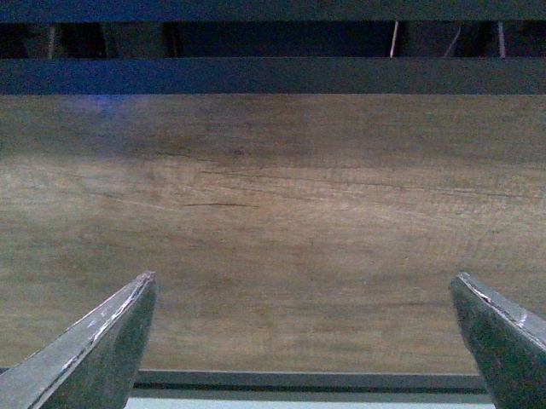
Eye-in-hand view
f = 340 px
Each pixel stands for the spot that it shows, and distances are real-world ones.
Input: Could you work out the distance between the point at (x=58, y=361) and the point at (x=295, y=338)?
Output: The distance from the point at (x=58, y=361) to the point at (x=295, y=338) is 42.3 cm.
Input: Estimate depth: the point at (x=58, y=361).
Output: The distance from the camera to the point at (x=58, y=361) is 6.4 cm.
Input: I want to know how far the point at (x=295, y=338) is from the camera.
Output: Along the camera's viewing axis, the point at (x=295, y=338) is 45.5 cm out.
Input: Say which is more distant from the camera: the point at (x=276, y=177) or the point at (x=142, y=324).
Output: Of the pair the point at (x=276, y=177) and the point at (x=142, y=324), the one farther out is the point at (x=276, y=177).
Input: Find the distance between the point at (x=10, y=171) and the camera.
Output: In camera coordinates, the point at (x=10, y=171) has a depth of 34.8 cm.
